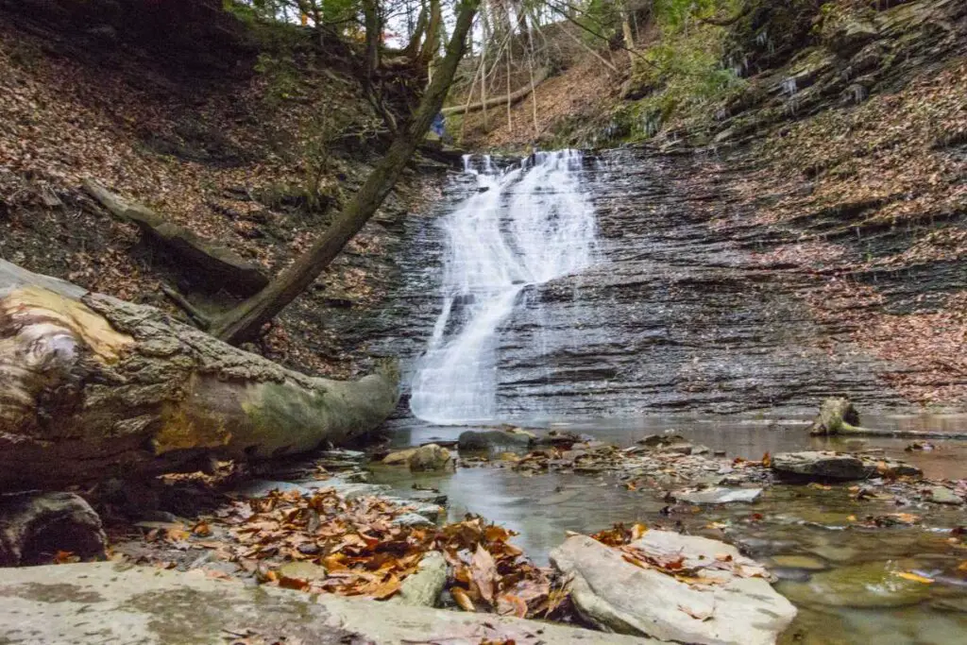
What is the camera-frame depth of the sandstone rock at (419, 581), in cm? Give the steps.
Opposite edges: (441, 552), (411, 605)
Actual span parallel to the image plane ≈ 24.1 cm
Apparent span = sqrt((441 - 411)^2 + (605 - 552)^2) = 61 px
Focal length ≈ 590 px
Distance = focal length * actual span / apparent span = 590 * 24.1 / 61 = 233.1 cm
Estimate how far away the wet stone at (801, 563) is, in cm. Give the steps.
Opposite edges: (769, 559), (827, 564)
Actual span parallel to the image plane ≈ 28.3 cm
Apparent span = sqrt((827 - 769)^2 + (564 - 559)^2) = 58 px
Distance = focal length * actual span / apparent span = 590 * 28.3 / 58 = 287.9 cm
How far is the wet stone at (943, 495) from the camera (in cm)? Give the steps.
Opposite edges: (926, 493), (966, 498)
Actual span parallel to the image plane ≈ 26.1 cm
Apparent span = sqrt((966 - 926)^2 + (498 - 493)^2) = 40 px
Distance = focal length * actual span / apparent span = 590 * 26.1 / 40 = 385.0 cm
